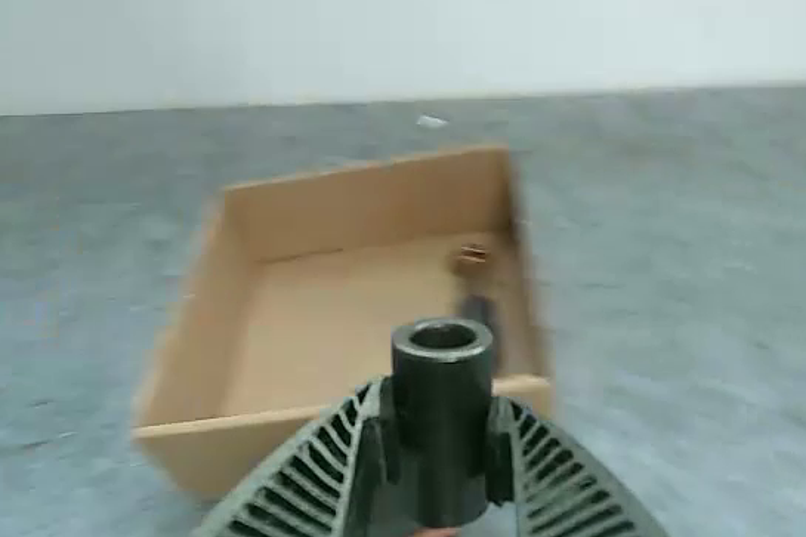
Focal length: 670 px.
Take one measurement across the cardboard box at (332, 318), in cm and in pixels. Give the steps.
Actual size ≈ 17.3 cm
Opposite edges: (156, 355), (530, 278)
Apparent size = √((530 - 156)² + (355 - 278)²) = 382 px
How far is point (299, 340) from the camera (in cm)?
33.4
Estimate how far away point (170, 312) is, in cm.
36.9
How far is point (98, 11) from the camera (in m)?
0.498
